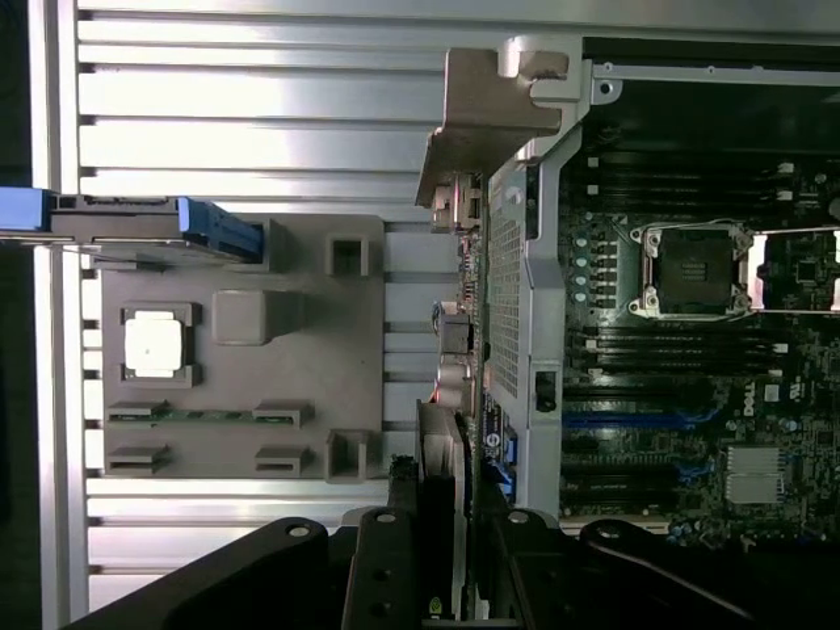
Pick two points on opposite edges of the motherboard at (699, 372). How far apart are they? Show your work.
True span: about 30.6 cm
Endpoints: (699, 152), (699, 544)
Span in pixels = 544 - 152 = 392 px
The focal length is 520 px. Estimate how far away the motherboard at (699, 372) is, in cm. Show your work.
Distance from the camera = focal length * true span / span in pixels = 520 * 30.6 / 392 = 40.6 cm
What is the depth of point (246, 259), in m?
0.347
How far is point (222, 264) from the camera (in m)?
0.369
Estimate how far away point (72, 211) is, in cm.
25.1
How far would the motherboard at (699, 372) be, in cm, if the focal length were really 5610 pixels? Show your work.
Distance from the camera = focal length * true span / span in pixels = 5610 * 30.6 / 392 = 437.9 cm
